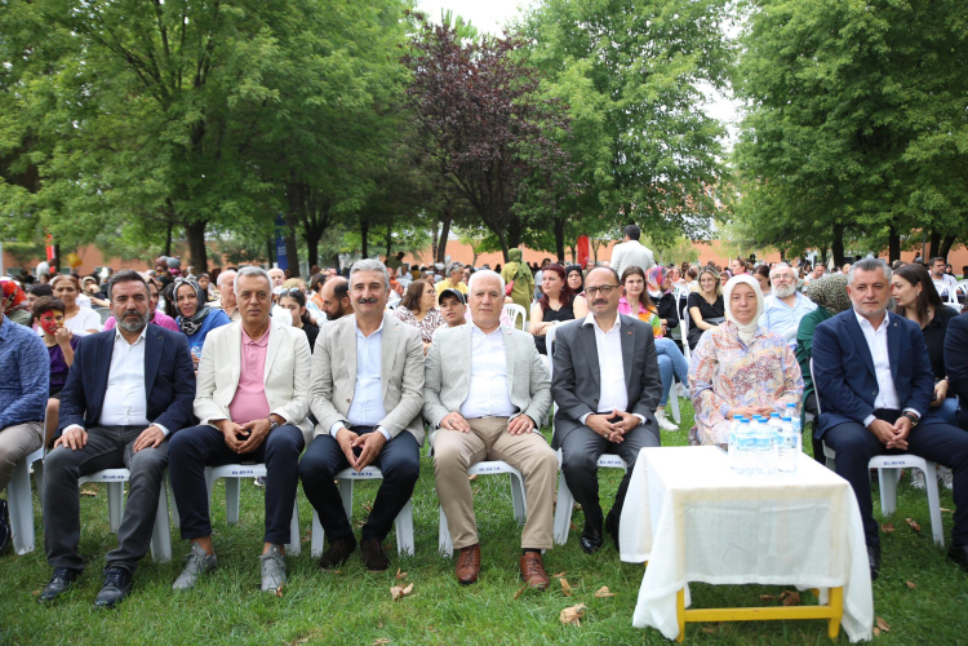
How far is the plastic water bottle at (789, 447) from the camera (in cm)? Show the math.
Edges: (788, 416), (787, 472)
Real size ~ 24.5 cm
Apparent size = sqrt((788 - 787)**2 + (472 - 416)**2) = 56 px
Focal length ~ 670 px
Depth = focal length * real size / apparent size = 670 * 24.5 / 56 = 293.1 cm
